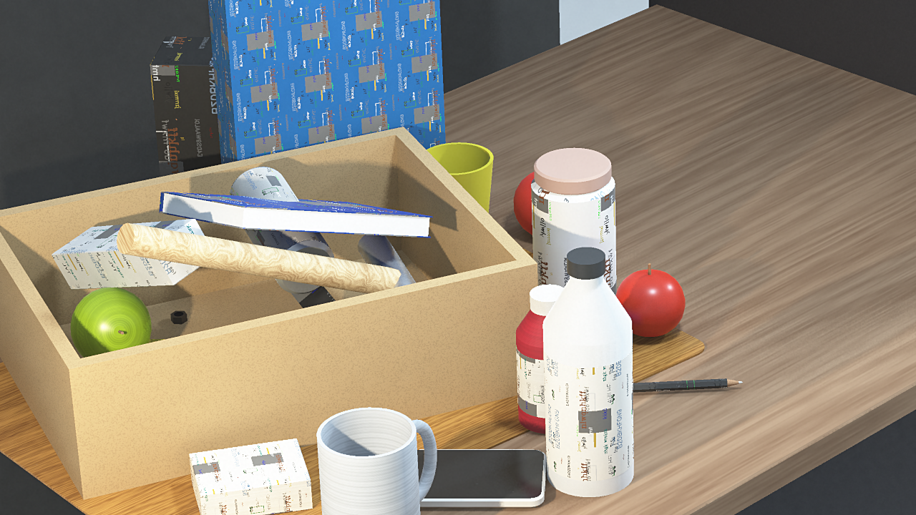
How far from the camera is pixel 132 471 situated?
7.896 feet

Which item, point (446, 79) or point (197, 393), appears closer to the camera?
point (197, 393)

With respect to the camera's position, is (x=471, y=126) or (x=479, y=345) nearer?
(x=479, y=345)

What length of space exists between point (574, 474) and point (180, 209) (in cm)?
41.3

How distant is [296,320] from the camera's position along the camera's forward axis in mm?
2407

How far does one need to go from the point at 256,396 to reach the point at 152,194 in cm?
29.2

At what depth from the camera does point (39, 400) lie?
2488 millimetres

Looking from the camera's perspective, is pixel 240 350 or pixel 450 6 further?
pixel 450 6

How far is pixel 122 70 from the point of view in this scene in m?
3.00

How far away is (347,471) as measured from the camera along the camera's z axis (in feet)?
7.36

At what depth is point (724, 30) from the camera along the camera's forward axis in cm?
320.0

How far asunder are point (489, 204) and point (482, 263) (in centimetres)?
18.8

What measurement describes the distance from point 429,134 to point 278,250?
1.072ft

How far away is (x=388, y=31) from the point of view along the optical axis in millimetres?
2687

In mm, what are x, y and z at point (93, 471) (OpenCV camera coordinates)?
(-291, 171, 2393)

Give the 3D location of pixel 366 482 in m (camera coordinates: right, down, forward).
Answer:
(-0.069, 0.168, 2.245)

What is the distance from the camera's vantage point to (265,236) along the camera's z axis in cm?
254.2

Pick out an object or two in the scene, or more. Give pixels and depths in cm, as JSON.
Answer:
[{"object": "box", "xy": [252, 479], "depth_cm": 236.4}, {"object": "nut", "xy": [179, 317], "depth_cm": 264.7}]
